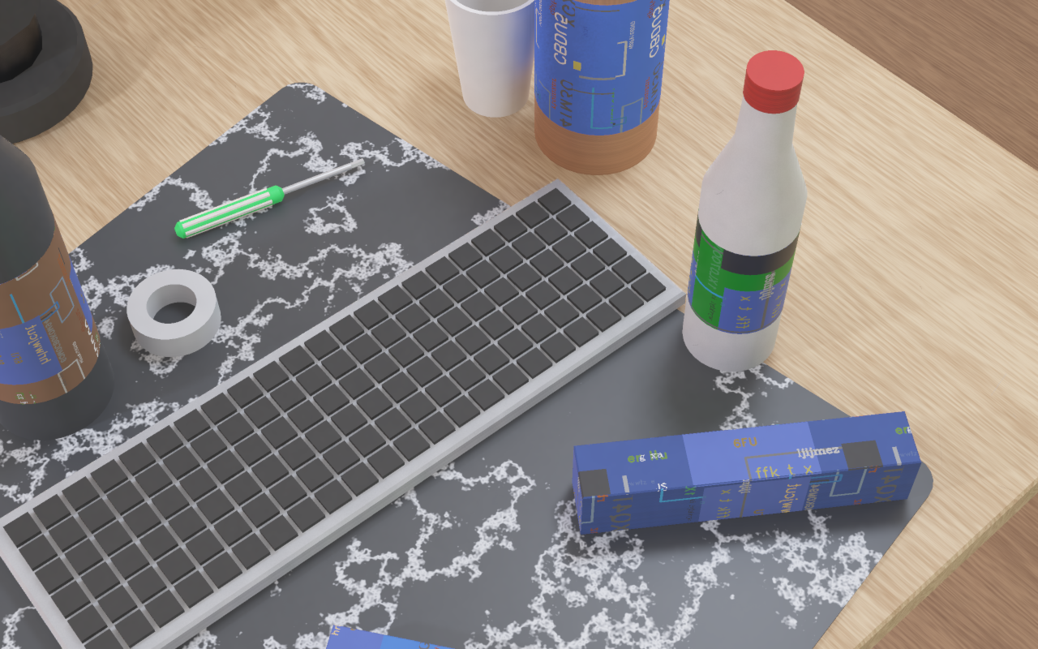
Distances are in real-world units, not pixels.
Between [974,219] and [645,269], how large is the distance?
237mm

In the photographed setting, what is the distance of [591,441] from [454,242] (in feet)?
0.564

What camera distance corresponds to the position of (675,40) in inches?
45.00

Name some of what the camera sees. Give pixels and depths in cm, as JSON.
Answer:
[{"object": "box", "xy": [744, 472], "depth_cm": 86.3}]

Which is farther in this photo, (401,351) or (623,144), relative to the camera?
(623,144)

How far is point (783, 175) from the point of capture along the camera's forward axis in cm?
83.1

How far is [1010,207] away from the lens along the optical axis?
3.415 feet

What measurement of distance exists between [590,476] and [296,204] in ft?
1.035

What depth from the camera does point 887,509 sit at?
2.941ft

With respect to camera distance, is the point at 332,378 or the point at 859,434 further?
the point at 332,378

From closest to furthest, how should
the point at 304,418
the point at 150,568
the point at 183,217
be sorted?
the point at 150,568 → the point at 304,418 → the point at 183,217

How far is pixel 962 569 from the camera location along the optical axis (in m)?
1.821

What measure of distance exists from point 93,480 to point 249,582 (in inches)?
4.73

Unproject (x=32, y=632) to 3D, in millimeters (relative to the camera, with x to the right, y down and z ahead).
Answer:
(-274, 173, 853)

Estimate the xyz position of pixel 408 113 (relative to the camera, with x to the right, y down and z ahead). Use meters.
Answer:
(-0.080, -0.153, 1.098)

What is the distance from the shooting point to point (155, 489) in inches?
34.98

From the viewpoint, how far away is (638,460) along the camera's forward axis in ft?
2.849

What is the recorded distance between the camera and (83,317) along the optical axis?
0.888 m
